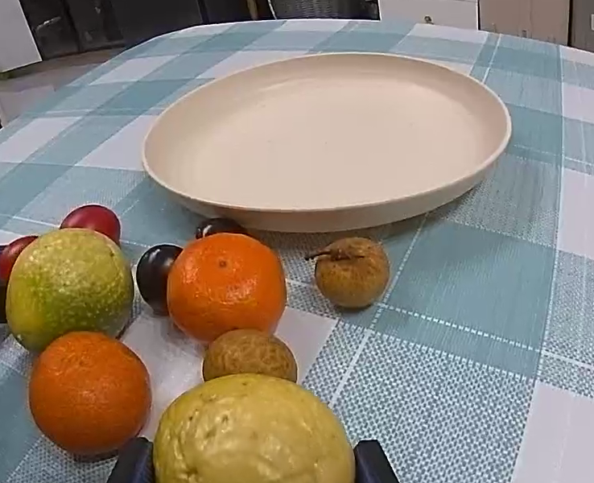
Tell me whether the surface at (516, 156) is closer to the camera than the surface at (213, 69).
Yes.
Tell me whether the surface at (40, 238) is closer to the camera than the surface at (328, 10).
Yes.
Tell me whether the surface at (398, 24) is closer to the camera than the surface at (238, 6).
Yes.
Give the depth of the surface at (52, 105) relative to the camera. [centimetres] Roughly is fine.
49 centimeters.
